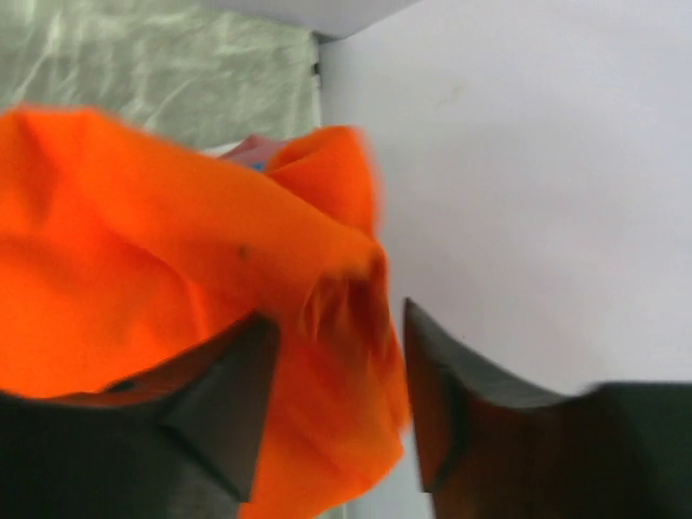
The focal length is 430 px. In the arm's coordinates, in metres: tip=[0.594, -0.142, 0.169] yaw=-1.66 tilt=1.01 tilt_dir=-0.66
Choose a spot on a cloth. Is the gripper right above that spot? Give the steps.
Cloth: at (214, 237)
Where the gripper would land: (339, 310)
Error right in the picture ≈ -0.040 m
Error up in the picture ≈ 0.027 m
Picture right, in the arm's axes = (cos(yaw), sin(yaw)) = (cos(-1.66), sin(-1.66)) = (-0.089, -0.996)
Picture up, in the arm's axes = (-sin(yaw), cos(yaw)) = (0.996, -0.089)
Move = error right × picture right + error up × picture up = -0.040 × (-0.089, -0.996) + 0.027 × (0.996, -0.089) = (0.030, 0.037) m
New position = tip + move = (0.594, -0.142) + (0.030, 0.037) = (0.624, -0.105) m
Length of the move = √(0.030² + 0.037²) = 0.048 m
Lined up (within 0.02 m)? 0.048 ≥ 0.02, so no
